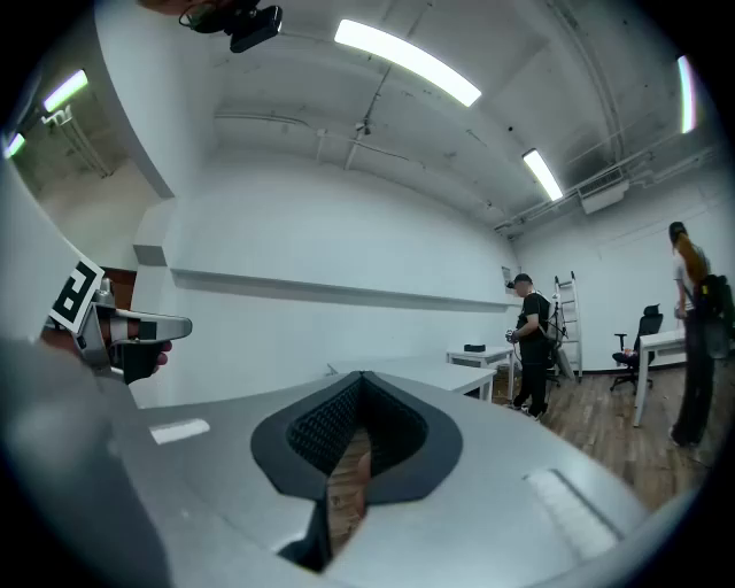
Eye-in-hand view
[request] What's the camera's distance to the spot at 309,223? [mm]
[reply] 1609
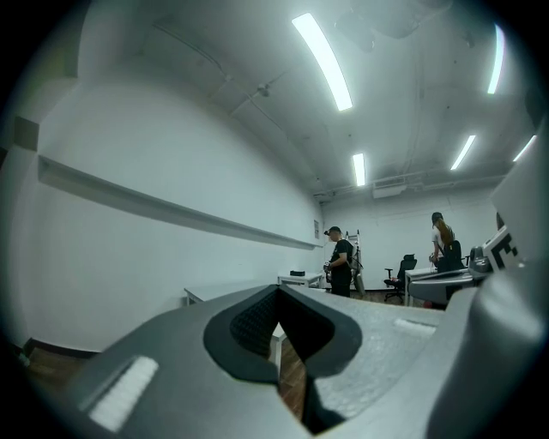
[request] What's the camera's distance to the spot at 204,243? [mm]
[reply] 1241
